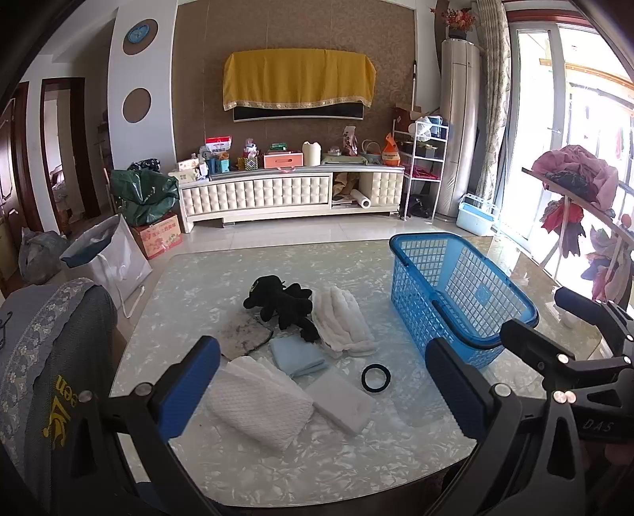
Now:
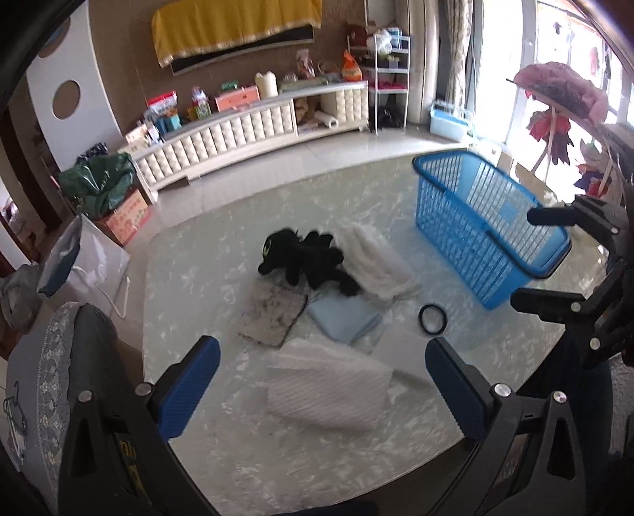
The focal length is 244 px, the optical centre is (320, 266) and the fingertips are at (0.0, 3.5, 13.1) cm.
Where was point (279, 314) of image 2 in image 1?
[246, 339]
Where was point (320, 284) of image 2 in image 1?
[287, 326]
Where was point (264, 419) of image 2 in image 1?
[201, 412]
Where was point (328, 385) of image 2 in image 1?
[256, 398]
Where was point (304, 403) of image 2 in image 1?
[234, 406]
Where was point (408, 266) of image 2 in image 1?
[369, 331]
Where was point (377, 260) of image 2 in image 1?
[340, 319]
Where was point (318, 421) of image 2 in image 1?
[239, 425]
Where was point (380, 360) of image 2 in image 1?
[309, 394]
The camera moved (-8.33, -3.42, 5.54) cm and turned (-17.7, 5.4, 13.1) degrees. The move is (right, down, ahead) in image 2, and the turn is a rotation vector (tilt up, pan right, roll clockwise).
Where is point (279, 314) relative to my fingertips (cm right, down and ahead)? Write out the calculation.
In image 1: (246, 339)
Lens distortion: too large to triangulate
Depth: about 32.8 cm
Right of the camera: about -5.6 cm
Down from the camera: about 6.6 cm
Offset = (right, down, depth) - fingertips = (-5.6, 6.6, 32.8) - (0.0, 3.5, 13.1) = (-5.6, 3.1, 19.7) cm
Between the fingers? no
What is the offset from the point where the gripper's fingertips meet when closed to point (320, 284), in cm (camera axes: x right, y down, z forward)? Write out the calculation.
In image 1: (287, 326)
Lens distortion: small
With the camera's turn undone = (287, 326) rotated by (17.7, -5.4, -13.1) degrees = (270, 259)
Shift in x = 270 - 320 = -50 px
Pixels from centre = 270 - 320 = -50 px
Depth = (focal length * move right - pixels from centre * move ahead) / shift = (244 * (-8.33) - (-50) * 5.54) / (-50) = (-2032.52 - (-277)) / (-50) = -1755.52 / (-50) = 35.1 cm
Right of the camera = (x - centre x) * depth / focal length = (320 - 320) * 35.1 / 244 = 0.0 cm
Down from the camera = (y - centre y) * depth / focal length = (284 - 266) * 35.1 / 244 = 2.6 cm
Offset = (right, down, depth) - fingertips = (0.0, 2.6, 35.1) - (0.0, 3.5, 13.1) = (0.0, -0.9, 22.0) cm
Between the fingers? no
